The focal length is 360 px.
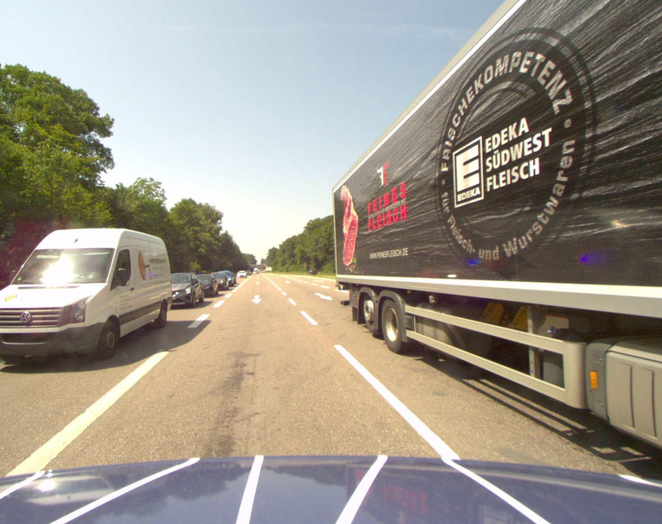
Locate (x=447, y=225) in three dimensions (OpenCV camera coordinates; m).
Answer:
(1.28, -0.41, 4.53)

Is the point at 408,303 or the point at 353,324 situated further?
the point at 353,324

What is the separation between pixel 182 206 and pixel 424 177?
62.9m

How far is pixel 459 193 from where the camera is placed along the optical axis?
14.0ft

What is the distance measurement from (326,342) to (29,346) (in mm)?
5677

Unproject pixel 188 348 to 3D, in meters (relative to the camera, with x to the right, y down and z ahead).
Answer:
(-3.11, 1.89, 7.45)

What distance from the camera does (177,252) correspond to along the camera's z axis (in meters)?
58.2

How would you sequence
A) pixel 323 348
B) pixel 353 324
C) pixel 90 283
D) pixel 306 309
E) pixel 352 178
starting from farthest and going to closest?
pixel 306 309 → pixel 353 324 → pixel 352 178 → pixel 323 348 → pixel 90 283

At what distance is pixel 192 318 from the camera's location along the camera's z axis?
40.5 ft

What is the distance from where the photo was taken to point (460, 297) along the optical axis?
456 cm

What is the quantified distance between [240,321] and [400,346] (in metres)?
6.83

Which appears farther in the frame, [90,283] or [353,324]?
[353,324]

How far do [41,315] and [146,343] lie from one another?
3236 millimetres

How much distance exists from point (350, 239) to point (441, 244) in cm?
410

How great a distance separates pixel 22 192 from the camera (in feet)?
80.0

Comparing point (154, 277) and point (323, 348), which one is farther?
point (154, 277)

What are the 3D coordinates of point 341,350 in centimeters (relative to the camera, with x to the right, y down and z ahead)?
(16, 178, 752)

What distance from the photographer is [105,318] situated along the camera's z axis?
5836 mm

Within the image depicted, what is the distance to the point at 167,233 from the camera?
51.2 meters

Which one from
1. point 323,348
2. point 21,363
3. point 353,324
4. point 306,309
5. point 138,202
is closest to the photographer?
point 21,363

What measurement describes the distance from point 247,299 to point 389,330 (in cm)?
1416

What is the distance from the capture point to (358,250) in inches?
321

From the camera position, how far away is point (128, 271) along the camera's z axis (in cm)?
710
